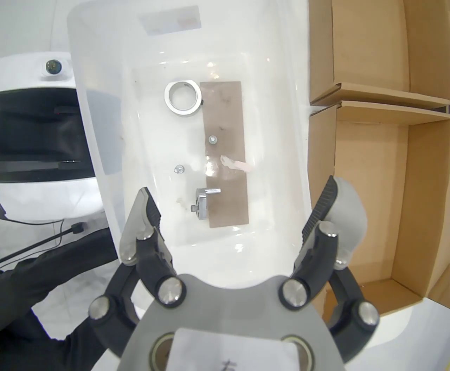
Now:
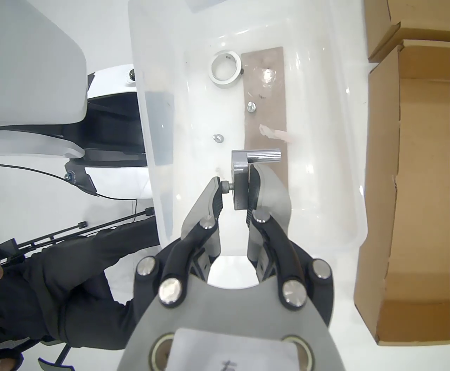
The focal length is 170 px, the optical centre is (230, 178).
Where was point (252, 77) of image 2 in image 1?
[212, 109]
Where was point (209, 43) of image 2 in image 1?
[164, 64]
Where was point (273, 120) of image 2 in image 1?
[233, 151]
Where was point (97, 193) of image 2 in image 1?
[7, 215]
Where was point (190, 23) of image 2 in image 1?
[143, 41]
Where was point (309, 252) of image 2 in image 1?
[266, 265]
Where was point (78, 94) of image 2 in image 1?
out of view
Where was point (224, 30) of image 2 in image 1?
[182, 54]
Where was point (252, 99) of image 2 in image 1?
[212, 131]
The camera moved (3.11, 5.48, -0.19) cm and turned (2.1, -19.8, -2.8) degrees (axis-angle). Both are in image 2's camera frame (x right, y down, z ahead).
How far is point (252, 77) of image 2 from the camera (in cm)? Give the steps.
In image 1: (212, 109)
Lens distortion: small
With the camera's turn undone = (212, 109) rotated by (-2.1, 19.8, 2.8) degrees = (275, 115)
Disparity in y = 115 − 77 = 38 px
Pixels from centre = 115 − 178 = -63 px
Depth = (focal length × move down − pixels from centre × move ahead) ÷ disparity = (170 × 5.48 − (-63) × (-0.19)) ÷ 38 = (931.6 − 11.97) ÷ 38 = 919.63 ÷ 38 = 24.2 cm
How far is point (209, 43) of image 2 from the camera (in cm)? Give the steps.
In image 1: (164, 64)
Lens distortion: too large to triangulate
Depth by eye ≈ 24.7 cm
